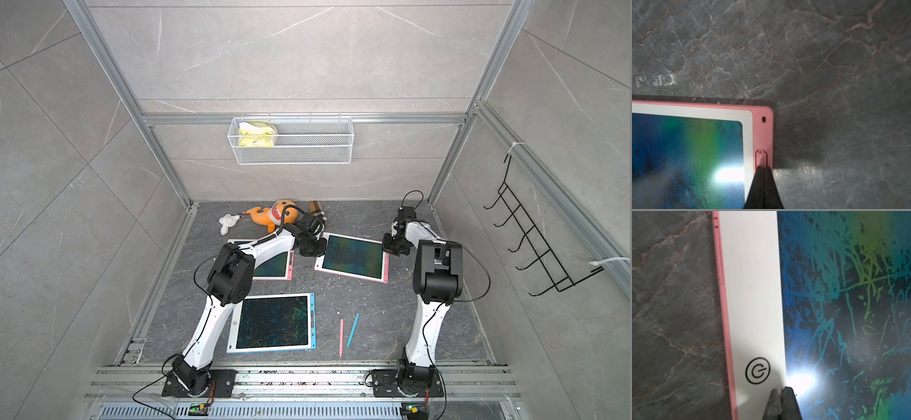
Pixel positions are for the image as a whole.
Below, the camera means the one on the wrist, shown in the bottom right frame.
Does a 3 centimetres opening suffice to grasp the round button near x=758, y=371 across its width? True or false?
true
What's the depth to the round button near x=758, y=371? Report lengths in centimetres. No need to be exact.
9 centimetres
